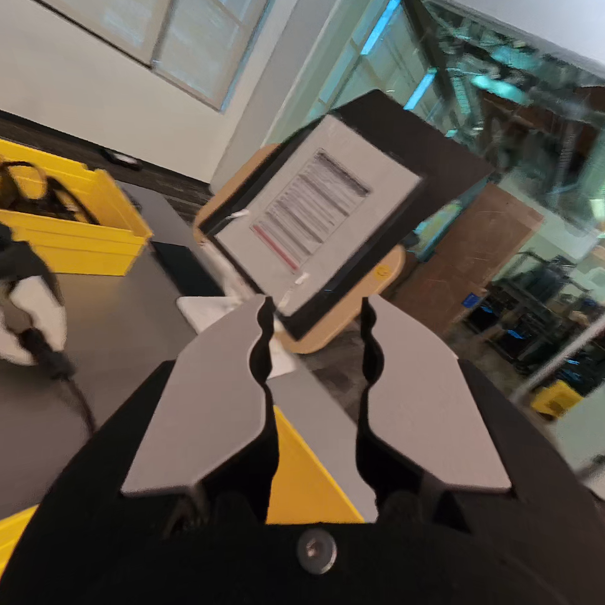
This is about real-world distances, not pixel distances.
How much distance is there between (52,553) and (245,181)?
61.2 centimetres

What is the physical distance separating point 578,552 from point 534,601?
0.58 inches

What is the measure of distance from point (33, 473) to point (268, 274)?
36.0cm

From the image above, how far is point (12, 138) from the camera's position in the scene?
235.8 cm

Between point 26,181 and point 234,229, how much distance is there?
0.361 m

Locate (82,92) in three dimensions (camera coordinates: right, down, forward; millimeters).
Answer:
(-1602, -1539, 2652)

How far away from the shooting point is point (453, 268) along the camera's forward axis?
2913 mm

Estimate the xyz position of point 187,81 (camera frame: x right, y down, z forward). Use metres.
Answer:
(-0.978, -1.925, 3.092)

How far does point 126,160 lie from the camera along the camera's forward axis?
2965mm

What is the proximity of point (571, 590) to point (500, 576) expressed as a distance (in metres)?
0.012

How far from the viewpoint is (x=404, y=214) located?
481mm

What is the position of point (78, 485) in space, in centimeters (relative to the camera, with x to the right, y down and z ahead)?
(-4.2, 3.4, 6.4)

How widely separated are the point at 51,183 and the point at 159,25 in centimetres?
297.1

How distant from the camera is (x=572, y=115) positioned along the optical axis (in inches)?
135.11

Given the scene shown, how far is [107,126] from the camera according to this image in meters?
2.895

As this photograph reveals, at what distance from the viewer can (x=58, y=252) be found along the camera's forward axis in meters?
0.521

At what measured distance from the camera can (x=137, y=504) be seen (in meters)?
0.061

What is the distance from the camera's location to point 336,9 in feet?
9.750
